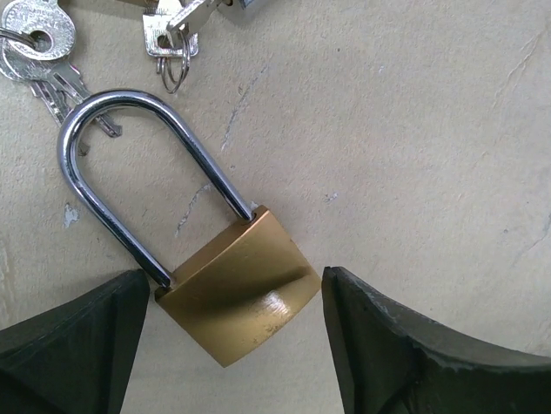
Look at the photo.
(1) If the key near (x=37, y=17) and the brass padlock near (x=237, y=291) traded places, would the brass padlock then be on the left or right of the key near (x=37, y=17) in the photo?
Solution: Left.
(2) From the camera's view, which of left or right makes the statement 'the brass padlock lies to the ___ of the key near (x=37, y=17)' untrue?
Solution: Left.
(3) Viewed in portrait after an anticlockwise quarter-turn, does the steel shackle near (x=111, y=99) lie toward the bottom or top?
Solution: Bottom.
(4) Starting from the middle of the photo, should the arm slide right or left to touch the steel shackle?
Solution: Left.
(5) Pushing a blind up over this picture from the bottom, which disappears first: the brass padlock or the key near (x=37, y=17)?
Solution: The brass padlock.
